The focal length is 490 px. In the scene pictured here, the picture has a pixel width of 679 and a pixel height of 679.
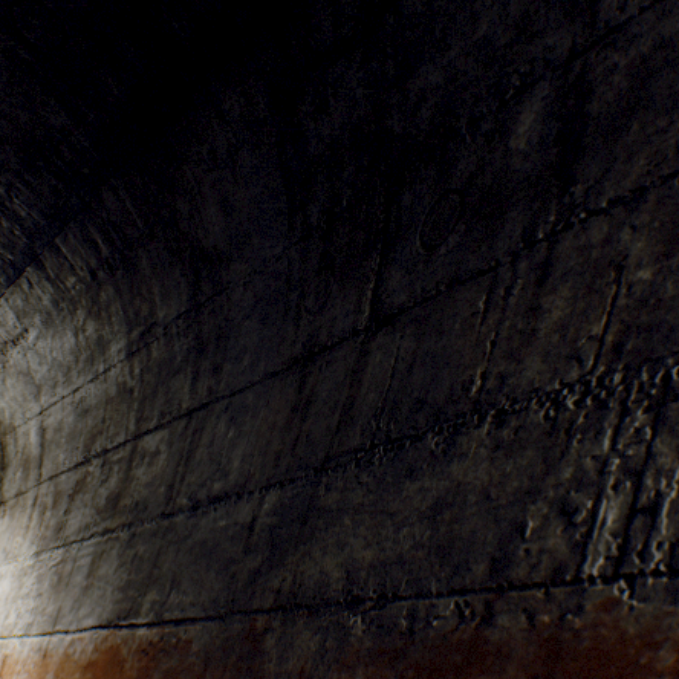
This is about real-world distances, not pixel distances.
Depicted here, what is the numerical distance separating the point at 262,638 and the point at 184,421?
625mm

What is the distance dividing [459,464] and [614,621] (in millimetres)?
310

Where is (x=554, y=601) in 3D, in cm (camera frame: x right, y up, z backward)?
(33, -41, -83)

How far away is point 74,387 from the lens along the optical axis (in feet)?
5.93

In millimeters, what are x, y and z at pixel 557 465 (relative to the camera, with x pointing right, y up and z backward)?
(357, -206, -860)

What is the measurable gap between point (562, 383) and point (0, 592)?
2.42 meters

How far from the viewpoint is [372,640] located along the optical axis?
997 millimetres

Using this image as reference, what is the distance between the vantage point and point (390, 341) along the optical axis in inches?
43.0

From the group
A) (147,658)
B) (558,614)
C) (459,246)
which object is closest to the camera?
(558,614)

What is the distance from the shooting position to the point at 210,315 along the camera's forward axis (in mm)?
1401

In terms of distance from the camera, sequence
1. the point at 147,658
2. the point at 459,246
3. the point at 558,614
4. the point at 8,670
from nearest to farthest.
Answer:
the point at 558,614 < the point at 459,246 < the point at 147,658 < the point at 8,670

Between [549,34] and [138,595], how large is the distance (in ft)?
5.73

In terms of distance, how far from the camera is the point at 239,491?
130 centimetres

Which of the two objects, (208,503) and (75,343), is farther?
(75,343)

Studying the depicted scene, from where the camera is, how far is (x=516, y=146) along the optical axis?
0.94 meters

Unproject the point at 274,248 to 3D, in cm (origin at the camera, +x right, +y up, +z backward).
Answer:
(-17, 24, -125)

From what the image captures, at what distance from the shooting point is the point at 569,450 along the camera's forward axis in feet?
2.80

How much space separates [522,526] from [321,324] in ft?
1.95

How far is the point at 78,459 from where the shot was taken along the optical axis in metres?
1.84

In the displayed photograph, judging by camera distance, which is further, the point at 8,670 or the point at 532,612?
the point at 8,670

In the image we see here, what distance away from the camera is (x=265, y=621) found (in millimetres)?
1165

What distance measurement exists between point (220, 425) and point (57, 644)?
3.59 feet
